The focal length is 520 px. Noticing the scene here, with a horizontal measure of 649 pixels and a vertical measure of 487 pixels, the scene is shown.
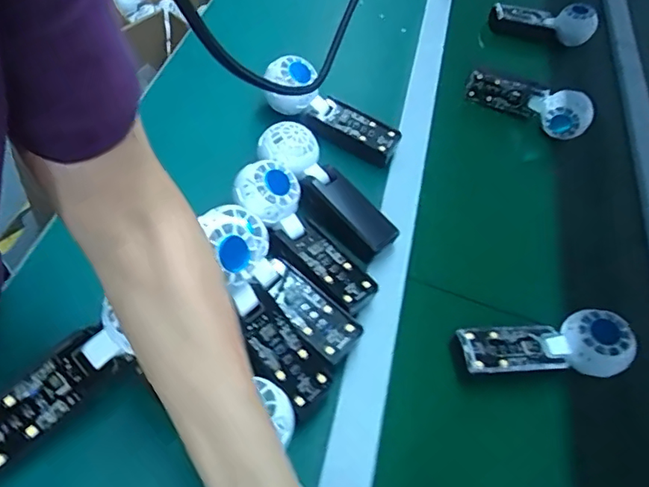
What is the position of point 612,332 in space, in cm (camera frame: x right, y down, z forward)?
(26.4, 8.2, 48.4)

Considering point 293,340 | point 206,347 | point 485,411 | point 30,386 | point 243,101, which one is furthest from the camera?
point 243,101

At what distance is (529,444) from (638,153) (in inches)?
22.98

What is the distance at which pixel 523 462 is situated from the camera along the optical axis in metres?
0.452

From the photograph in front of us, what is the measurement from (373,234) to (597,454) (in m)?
0.321

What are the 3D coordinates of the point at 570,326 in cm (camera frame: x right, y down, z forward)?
(23.7, 7.9, 50.6)

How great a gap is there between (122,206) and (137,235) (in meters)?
0.018

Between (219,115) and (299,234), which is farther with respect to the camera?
(219,115)

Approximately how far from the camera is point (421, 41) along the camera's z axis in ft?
2.687

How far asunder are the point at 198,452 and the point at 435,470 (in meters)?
0.263

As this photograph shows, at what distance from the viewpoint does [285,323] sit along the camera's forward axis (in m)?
0.422

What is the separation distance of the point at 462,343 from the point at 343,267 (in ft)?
0.429

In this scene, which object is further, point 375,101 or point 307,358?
point 375,101

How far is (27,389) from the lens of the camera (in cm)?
35.6

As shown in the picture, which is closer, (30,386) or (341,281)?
(30,386)

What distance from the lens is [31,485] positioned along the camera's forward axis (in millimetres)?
383

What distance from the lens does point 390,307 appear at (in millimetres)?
515

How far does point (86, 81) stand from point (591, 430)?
55.4 cm

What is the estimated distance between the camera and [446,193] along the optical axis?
0.830 meters

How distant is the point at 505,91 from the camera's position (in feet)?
2.412

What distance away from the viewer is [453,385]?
1.607 feet

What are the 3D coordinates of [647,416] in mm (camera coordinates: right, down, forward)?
(326, 174, 531)

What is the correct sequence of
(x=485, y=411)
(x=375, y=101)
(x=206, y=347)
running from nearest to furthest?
(x=206, y=347) → (x=485, y=411) → (x=375, y=101)
